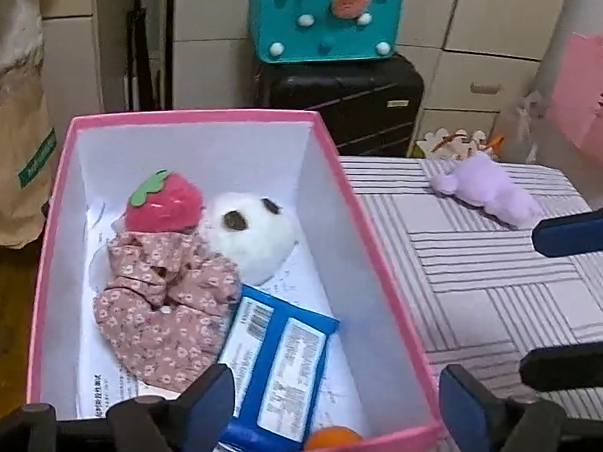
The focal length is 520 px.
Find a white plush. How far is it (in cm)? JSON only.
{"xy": [265, 240], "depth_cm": 37.5}
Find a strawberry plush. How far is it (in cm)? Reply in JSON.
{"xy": [165, 202], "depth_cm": 35.8}
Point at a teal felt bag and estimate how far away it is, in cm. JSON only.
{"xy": [312, 5], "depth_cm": 90.5}
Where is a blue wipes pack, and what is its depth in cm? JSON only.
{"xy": [277, 344], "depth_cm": 35.2}
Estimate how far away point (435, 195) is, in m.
0.55
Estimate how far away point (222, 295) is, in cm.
32.8
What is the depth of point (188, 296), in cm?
32.3
